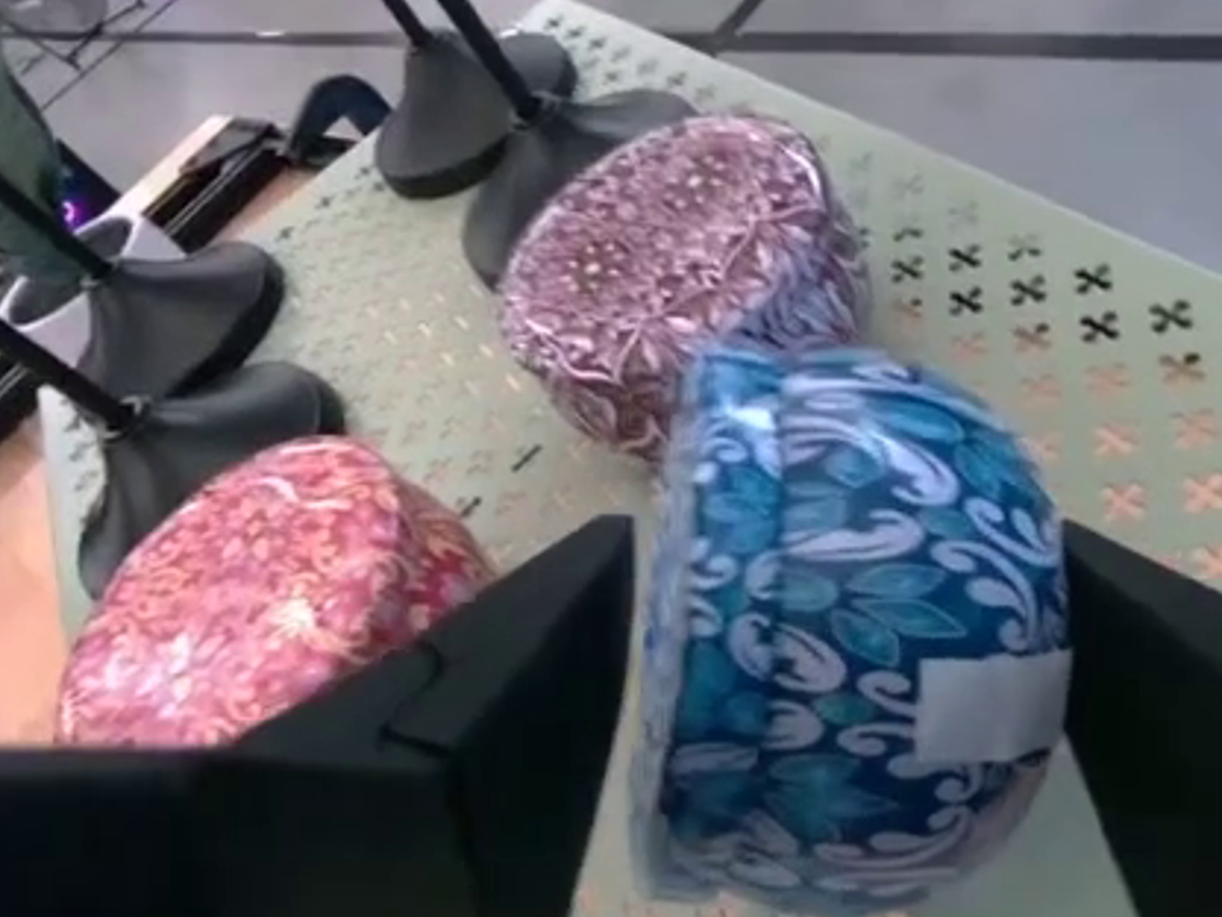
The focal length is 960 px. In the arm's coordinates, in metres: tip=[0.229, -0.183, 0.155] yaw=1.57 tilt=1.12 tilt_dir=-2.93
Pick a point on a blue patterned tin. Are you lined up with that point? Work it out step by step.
Blue patterned tin: at (844, 606)
Where the gripper would land if lowered vertically: (846, 558)
Gap right in the image ≈ 0.006 m
Gap up in the image ≈ -0.018 m
Image right, in the arm's axes = (cos(yaw), sin(yaw)) = (cos(1.57), sin(1.57)) = (0.001, 1.000)
Image up, in the arm's axes = (-sin(yaw), cos(yaw)) = (-1.000, 0.001)
Move = gap right · image right + gap up · image up = 0.006 · (0.001, 1.000) + (-0.018) · (-1.000, 0.001) = (0.018, 0.006) m
Goal = tip + move = (0.229, -0.183) + (0.018, 0.006) = (0.247, -0.177) m
Distance to move = √(0.018² + 0.006²) = 0.019 m
Lined up (within 0.02 m)? 0.019 < 0.02, so yes
